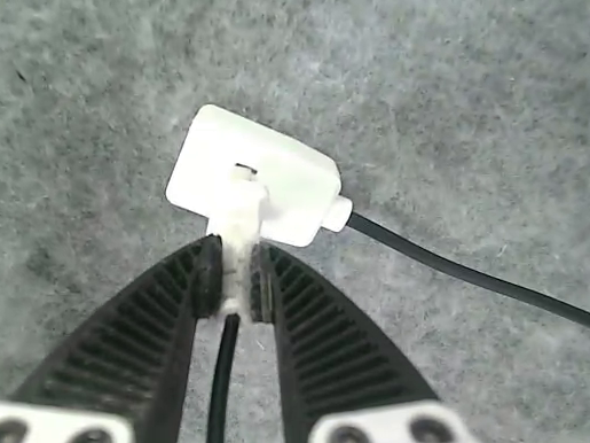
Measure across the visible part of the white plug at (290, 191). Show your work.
Actual size ≈ 5.9 cm
Edge pixels: (182, 150), (350, 214)
Apparent size = √((350 − 182)² + (214 − 150)²) = 180 px
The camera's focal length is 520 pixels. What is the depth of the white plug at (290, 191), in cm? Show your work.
Distance from the camera = focal length × actual size / apparent size = 520 × 5.9 / 180 = 17.0 cm
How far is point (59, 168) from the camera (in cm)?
17.6
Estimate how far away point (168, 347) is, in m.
0.095
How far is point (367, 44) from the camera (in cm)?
16.1
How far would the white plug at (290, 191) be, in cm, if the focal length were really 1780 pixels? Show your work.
Distance from the camera = focal length × actual size / apparent size = 1780 × 5.9 / 180 = 58.3 cm
